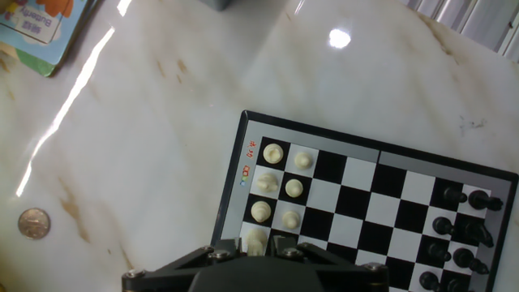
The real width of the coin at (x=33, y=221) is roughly 2.6 centimeters.
